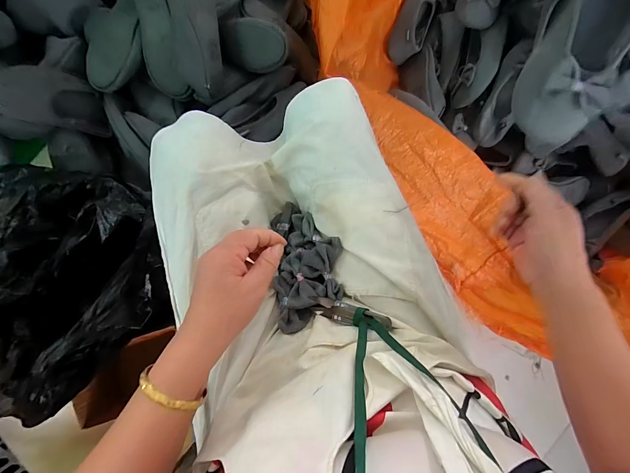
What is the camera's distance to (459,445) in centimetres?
20.4

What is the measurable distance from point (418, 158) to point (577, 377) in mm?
463

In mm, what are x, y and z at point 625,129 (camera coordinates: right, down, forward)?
(676, -233, 674)

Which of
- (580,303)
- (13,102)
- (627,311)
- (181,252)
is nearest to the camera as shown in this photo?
(580,303)

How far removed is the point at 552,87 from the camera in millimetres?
370

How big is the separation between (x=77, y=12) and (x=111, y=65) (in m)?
0.134

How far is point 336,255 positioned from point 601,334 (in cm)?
27.6

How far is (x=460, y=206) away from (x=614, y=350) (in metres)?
0.448

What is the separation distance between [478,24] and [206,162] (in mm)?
723

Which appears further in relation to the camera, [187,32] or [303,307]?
[187,32]

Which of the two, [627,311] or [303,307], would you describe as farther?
[627,311]

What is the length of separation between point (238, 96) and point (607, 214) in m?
0.907

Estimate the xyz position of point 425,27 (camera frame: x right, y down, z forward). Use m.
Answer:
(0.291, -0.551, 0.823)

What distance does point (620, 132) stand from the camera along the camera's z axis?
68.6 centimetres

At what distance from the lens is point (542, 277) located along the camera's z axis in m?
0.330

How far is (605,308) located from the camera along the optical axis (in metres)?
0.303

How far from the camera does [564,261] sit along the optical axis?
0.320 metres

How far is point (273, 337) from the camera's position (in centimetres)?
40.4

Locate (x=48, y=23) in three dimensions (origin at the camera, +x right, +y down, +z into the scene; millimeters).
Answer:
(-526, -423, 651)

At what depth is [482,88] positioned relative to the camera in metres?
0.726

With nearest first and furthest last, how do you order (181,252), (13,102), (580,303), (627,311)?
(580,303) < (181,252) < (13,102) < (627,311)

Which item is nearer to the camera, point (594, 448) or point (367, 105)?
point (594, 448)

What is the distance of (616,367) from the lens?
0.295 m
